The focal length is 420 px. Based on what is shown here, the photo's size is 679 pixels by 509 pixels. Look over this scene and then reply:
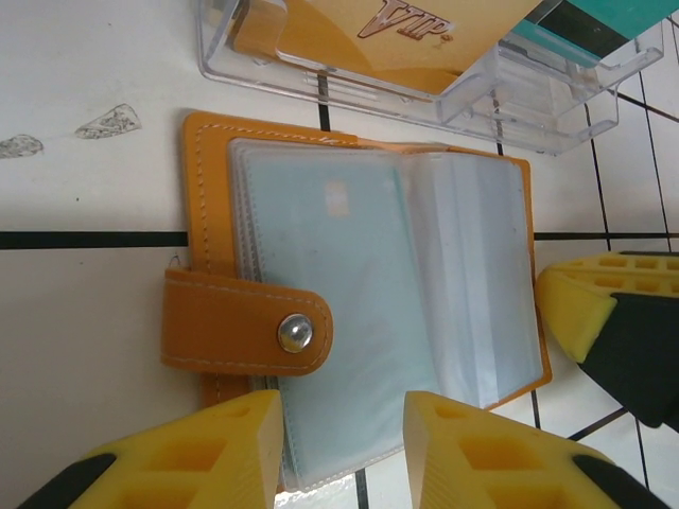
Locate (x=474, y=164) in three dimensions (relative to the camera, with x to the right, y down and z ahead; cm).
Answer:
(5.4, -3.6, 16.5)

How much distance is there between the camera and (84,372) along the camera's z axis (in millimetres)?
94

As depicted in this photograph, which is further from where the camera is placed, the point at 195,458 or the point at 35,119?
the point at 35,119

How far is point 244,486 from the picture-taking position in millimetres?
63

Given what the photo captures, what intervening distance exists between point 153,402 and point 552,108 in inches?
9.46

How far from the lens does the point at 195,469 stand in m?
0.07

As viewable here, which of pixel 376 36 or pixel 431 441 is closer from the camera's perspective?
pixel 431 441

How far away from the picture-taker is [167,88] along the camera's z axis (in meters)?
0.11

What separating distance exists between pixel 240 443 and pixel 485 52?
14.7 cm

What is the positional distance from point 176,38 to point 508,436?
0.413 feet

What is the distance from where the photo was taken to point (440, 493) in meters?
0.06

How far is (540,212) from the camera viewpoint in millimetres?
211

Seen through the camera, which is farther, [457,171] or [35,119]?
[457,171]

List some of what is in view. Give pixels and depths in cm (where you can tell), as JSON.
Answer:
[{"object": "clear tray", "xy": [532, 95]}, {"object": "card holder", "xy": [350, 266], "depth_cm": 12.5}]

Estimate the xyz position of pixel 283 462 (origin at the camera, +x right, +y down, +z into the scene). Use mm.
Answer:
(-14, 53, 107)

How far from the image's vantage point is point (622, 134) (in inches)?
11.18

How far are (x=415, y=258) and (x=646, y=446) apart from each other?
8.58 inches

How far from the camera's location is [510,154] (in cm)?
20.3
